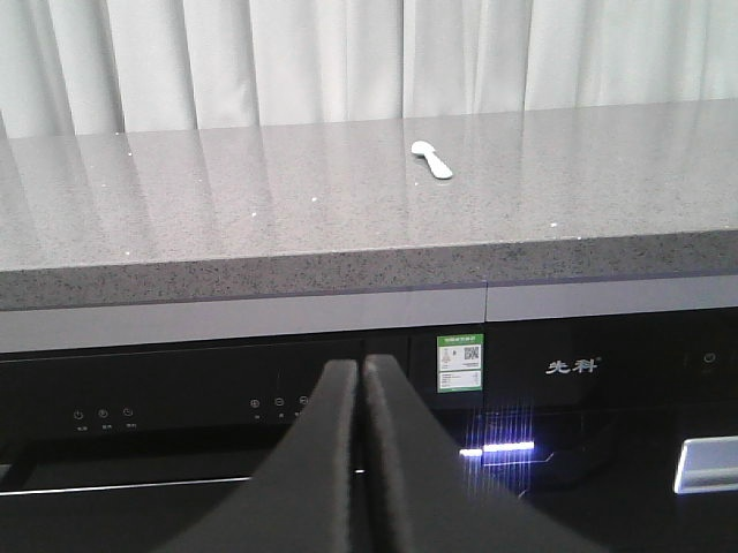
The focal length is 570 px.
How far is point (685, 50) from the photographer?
1.07 metres

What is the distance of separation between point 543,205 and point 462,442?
0.26 meters

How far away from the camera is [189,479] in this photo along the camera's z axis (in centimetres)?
59.0

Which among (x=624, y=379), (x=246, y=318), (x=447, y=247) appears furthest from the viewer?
(x=624, y=379)

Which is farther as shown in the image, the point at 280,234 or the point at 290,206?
the point at 290,206

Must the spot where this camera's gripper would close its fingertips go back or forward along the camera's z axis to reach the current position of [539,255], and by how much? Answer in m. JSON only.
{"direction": "forward", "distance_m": 0.392}

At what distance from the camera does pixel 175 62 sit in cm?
106.4

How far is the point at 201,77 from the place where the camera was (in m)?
1.07

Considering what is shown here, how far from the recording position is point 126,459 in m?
0.60

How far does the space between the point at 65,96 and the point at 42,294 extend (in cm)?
74.7

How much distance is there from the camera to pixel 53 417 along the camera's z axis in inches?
22.82

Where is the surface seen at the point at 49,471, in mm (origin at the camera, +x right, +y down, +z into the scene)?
(-313, 223, 598)

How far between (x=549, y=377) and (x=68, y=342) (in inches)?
18.35

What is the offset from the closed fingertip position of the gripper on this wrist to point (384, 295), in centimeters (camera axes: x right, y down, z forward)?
(2.7, 0.9, 41.4)

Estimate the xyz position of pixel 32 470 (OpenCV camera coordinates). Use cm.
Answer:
(-33.0, 22.3, 59.9)

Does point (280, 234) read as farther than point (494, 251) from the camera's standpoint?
Yes

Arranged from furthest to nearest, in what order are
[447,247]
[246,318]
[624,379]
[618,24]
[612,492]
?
[618,24] → [612,492] → [624,379] → [246,318] → [447,247]

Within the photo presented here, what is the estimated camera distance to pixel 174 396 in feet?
1.89

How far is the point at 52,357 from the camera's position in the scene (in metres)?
0.55

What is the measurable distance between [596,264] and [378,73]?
67.9cm

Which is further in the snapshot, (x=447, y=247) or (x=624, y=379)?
(x=624, y=379)

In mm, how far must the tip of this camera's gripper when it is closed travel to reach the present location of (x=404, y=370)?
465

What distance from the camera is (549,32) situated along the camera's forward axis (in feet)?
3.40

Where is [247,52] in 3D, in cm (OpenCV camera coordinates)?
(-19.6, -36.8, 105.9)

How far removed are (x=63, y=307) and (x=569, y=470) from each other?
53.8cm

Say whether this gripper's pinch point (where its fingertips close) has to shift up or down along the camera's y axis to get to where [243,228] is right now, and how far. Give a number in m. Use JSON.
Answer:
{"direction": "up", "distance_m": 0.055}

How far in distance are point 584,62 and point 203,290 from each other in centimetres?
87.8
